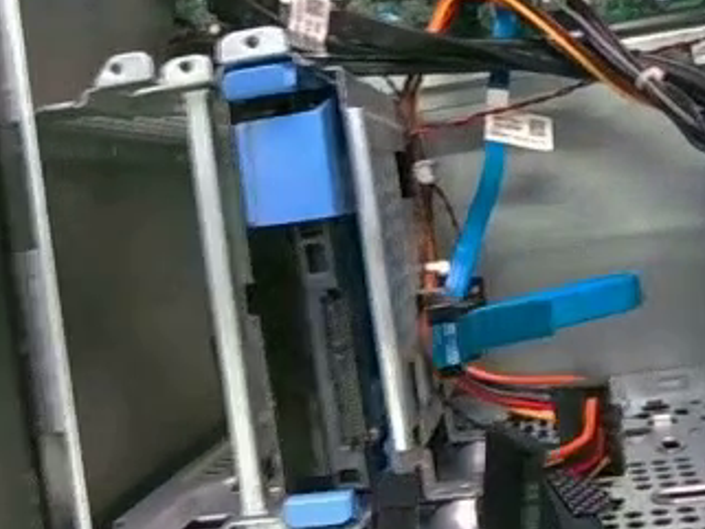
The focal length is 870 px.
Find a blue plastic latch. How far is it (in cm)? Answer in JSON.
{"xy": [317, 510], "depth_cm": 20.8}
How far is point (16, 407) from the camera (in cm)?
20.5
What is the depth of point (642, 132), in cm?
35.7
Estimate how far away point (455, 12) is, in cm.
31.8
